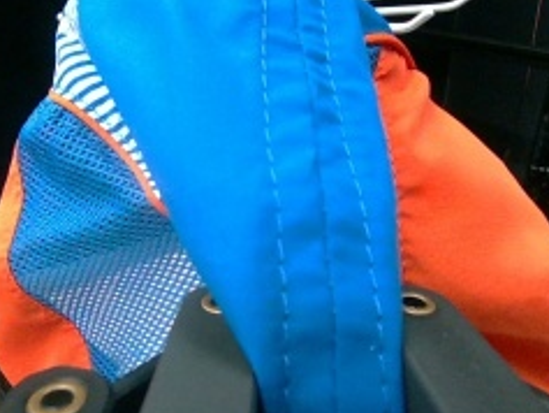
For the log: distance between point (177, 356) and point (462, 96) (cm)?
The real-world distance between point (177, 356) and point (462, 96) is approximately 168.3 centimetres.
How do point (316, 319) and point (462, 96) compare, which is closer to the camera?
Checking point (316, 319) against point (462, 96), the one with less depth is point (316, 319).
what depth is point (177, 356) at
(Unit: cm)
Looking through the camera, point (177, 356) is about 6.8 centimetres away.
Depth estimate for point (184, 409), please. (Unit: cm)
Point (184, 409) lies at roughly 5.8 centimetres from the camera.
